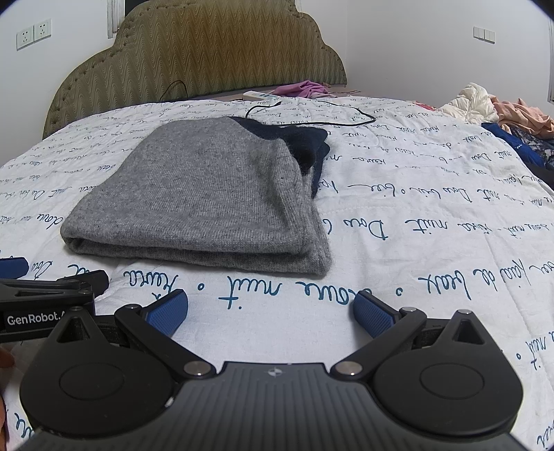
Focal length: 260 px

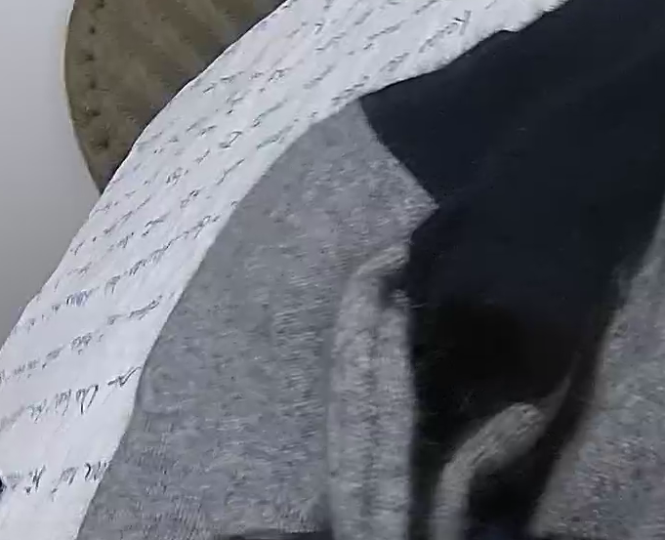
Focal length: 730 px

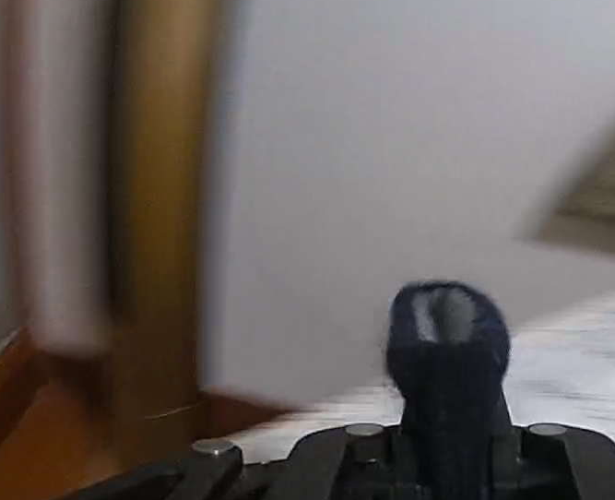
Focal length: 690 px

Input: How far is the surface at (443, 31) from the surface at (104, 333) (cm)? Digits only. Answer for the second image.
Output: 32.7
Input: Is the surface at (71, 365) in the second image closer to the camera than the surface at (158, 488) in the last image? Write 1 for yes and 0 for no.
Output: 0
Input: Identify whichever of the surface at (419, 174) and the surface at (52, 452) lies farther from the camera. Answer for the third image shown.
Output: surface at (52, 452)
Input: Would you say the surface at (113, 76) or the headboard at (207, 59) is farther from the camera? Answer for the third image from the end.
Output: headboard at (207, 59)
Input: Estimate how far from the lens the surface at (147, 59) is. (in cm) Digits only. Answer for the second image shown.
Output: 117.1
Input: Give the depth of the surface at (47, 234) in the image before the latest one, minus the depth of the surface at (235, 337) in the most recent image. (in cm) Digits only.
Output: 27.0
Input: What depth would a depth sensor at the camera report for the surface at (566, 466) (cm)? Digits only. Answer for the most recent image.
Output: 8.9
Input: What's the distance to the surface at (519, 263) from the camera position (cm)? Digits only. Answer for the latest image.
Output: 82.6
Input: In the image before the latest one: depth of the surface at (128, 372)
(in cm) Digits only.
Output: 43.0
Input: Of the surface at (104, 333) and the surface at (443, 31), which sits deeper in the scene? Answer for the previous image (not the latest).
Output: surface at (104, 333)
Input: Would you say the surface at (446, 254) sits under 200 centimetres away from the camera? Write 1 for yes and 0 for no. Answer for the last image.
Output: 1
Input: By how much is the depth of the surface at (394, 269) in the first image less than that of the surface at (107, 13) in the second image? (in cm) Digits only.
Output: 97.4
